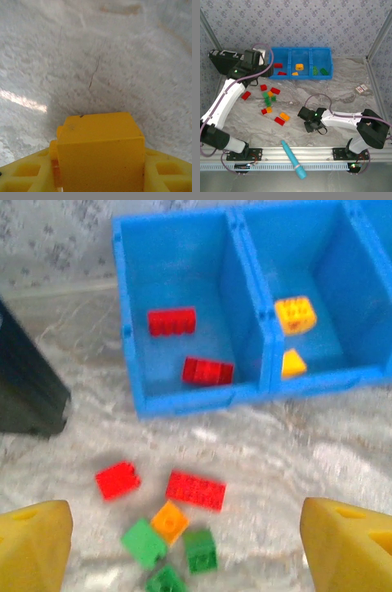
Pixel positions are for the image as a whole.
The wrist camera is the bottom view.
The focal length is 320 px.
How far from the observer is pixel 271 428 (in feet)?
1.348

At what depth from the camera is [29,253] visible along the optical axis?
446 millimetres

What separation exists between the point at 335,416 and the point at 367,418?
0.043 meters

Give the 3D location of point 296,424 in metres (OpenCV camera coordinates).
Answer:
(0.127, 0.037, 0.415)

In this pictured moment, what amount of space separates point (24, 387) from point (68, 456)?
13.5 centimetres

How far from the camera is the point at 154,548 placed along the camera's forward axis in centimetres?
32.0

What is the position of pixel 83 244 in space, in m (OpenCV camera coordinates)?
(-0.162, -0.219, 0.453)

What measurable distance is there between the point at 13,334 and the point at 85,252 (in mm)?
272

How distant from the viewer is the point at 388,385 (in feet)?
1.456

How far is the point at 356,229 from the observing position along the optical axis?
39.8 cm

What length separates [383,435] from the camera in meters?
0.415

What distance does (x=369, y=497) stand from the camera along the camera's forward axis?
0.384 m

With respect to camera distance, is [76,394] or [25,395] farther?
[76,394]

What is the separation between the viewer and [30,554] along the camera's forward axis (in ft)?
0.224

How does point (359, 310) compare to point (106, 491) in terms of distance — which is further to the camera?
point (359, 310)

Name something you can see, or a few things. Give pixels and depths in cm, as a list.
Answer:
- red lego [196, 489]: 35.7 cm
- blue bin [184, 399]: 36.0 cm

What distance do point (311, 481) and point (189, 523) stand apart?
154 millimetres

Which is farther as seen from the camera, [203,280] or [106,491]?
[203,280]
